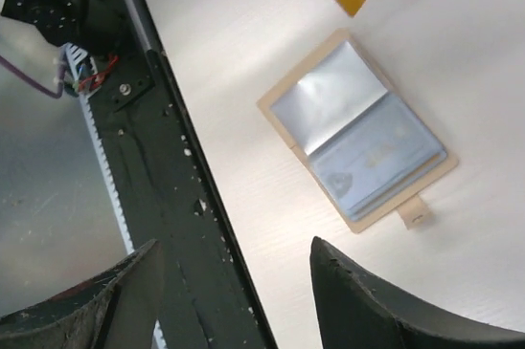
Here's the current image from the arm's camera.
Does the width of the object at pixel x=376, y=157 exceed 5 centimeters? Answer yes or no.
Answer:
Yes
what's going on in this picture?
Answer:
a black gripper is over a white surface where a flat tan-edged item with a shiny silvery panel is lying, next to a dark rail with some wires near it.
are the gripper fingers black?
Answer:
yes, they are
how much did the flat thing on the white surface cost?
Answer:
can't tell its price from a photo.
